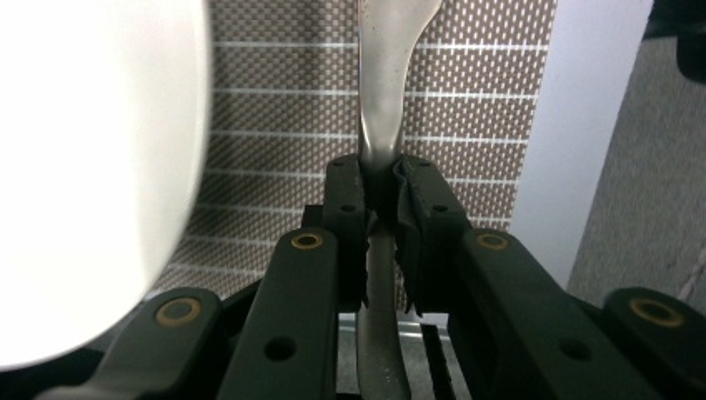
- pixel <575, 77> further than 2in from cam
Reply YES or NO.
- YES
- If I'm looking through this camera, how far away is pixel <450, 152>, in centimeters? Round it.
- approx. 11cm
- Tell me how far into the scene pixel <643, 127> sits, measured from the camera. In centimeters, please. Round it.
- approx. 67cm
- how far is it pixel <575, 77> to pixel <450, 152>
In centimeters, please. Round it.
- approx. 4cm
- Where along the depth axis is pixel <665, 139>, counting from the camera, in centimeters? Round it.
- approx. 67cm
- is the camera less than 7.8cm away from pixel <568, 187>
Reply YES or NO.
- NO
